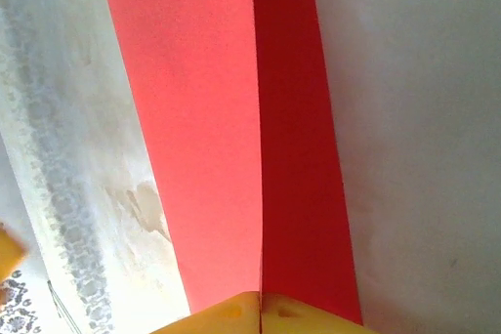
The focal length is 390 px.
Query: How far does the camera sit from the red paper seen at (213, 11), in inches? Answer in a sentence.
Result: Looking through the camera, the red paper seen at (213, 11) is about 4 inches away.
Query: Is the red paper seen at (213, 11) left or right of the robot hand? Answer in a sentence.
Result: Relative to the gripper, the red paper seen at (213, 11) is on the left.
